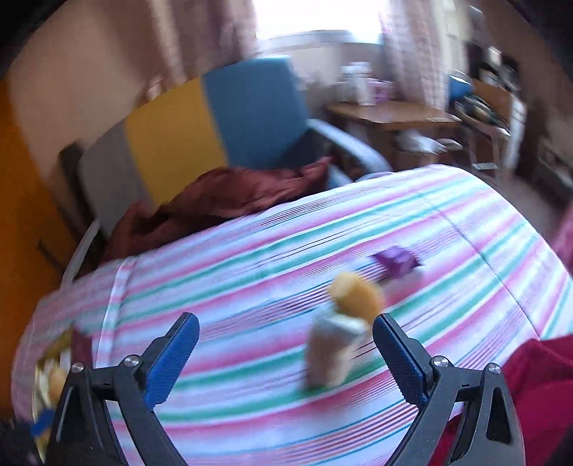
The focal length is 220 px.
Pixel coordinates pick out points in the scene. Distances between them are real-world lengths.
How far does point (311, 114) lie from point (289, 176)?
0.711m

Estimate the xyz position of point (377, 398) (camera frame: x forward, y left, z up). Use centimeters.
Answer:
(17.8, -9.6, -15.2)

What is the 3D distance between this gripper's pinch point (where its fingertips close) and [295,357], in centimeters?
13.5

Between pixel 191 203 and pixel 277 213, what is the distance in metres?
0.243

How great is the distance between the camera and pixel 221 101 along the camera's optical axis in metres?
0.698

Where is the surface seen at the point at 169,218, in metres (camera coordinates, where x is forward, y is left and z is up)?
(0.516, 0.301, 0.086)

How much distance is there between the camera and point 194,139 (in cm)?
74.9

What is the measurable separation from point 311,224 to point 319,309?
0.535 ft

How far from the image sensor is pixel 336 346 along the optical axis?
180 mm

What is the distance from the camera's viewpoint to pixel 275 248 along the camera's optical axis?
360 millimetres

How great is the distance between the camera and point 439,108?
2.923 ft

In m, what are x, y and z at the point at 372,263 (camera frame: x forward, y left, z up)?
(0.299, -0.125, -0.017)

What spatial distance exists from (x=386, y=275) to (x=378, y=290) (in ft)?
0.093

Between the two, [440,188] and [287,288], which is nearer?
[287,288]

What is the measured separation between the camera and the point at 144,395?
2.00 inches

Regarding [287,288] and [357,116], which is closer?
[287,288]

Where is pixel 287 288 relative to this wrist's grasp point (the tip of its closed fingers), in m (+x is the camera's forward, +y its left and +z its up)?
(0.176, -0.001, -0.014)

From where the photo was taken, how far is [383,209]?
370 millimetres

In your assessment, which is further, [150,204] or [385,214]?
[150,204]

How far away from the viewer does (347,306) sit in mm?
199

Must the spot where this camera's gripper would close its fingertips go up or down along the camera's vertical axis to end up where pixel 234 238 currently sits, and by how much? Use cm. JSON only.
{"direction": "up", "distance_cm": 6.1}

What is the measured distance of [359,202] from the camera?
396 millimetres

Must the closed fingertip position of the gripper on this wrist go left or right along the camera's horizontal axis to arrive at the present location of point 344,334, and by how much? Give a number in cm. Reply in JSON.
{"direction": "right", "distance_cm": 5.0}

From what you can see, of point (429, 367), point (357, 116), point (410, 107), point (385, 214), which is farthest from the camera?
point (410, 107)

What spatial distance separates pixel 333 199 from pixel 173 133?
73.1 cm

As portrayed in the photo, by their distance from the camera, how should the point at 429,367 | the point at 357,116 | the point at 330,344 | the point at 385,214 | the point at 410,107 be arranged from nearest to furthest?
the point at 429,367
the point at 330,344
the point at 385,214
the point at 357,116
the point at 410,107

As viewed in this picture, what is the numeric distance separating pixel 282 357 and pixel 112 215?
3.543ft
